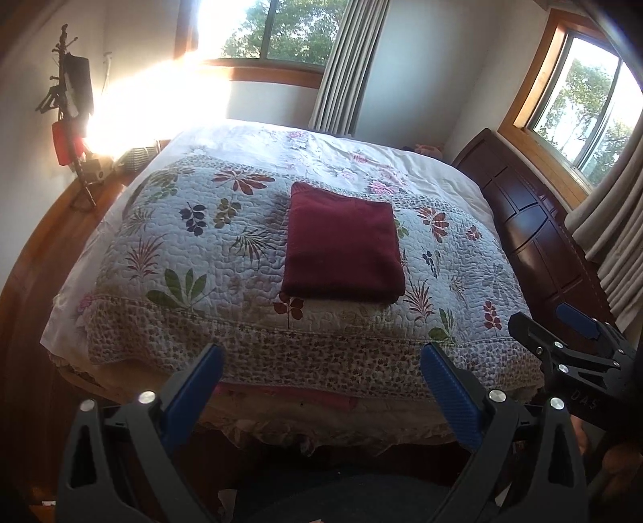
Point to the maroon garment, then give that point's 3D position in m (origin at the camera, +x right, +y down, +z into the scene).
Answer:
(342,254), at (0.039, -0.038, 0.474)

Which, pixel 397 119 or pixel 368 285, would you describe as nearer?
pixel 368 285

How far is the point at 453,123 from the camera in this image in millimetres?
1768

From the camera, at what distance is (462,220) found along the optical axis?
78.3 cm

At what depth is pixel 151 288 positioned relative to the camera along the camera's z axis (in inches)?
15.65

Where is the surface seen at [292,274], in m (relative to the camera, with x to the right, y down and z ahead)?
(-0.054, 0.002, 0.450)

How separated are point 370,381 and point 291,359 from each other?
0.18 metres

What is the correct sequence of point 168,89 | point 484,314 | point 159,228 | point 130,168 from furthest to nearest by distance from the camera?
1. point 130,168
2. point 168,89
3. point 484,314
4. point 159,228

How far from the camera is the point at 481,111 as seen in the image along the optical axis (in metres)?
1.39

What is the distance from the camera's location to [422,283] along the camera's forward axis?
549 millimetres

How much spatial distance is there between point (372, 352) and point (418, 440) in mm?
633

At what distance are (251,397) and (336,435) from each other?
329 millimetres

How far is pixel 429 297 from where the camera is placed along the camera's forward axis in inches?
21.09

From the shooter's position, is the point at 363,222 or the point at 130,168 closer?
the point at 363,222

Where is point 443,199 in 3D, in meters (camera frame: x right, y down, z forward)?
(0.630, -0.383, 1.126)

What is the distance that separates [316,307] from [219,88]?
2.19 metres

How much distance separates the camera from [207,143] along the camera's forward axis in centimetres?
113.8

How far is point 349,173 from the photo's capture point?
3.866 ft
